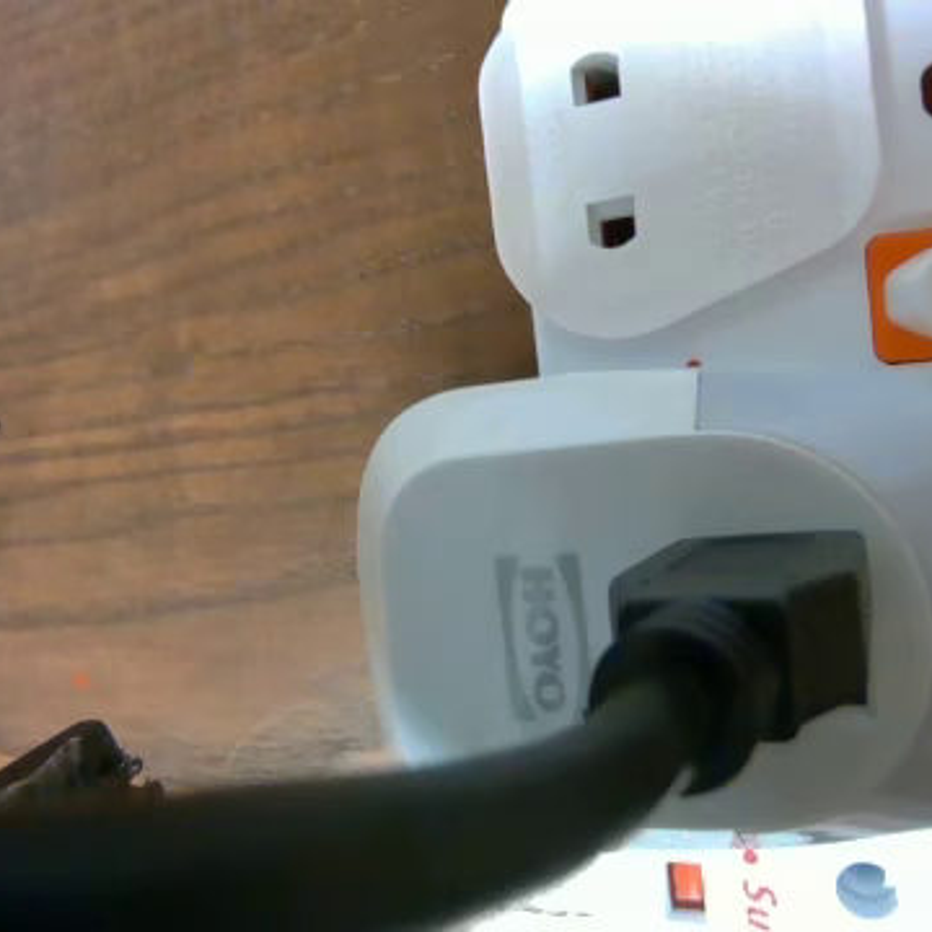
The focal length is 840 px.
**Question:** In your own frame, how far and which ways do you need to move to touch the white adapter located at (544, 477)? Reply in plain English.
**Answer:** Go 0 cm right, 4 cm up and 0 cm forward.

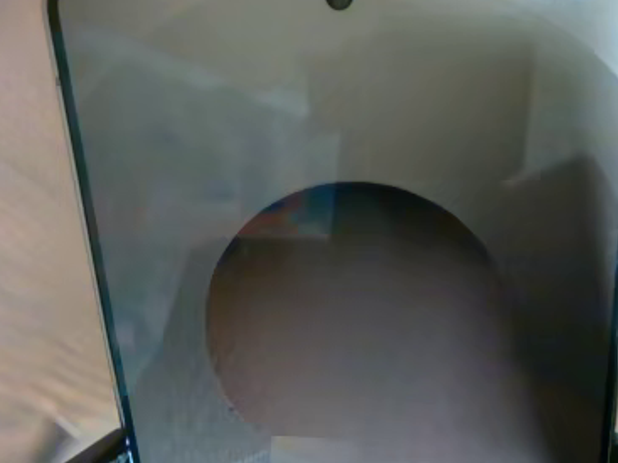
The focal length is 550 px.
**Question:** In your own frame, how far and which ways do you need to move to touch the phone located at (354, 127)? Reply in plain English.
**Answer:** Go 0 cm left, 6 cm up and 0 cm forward.

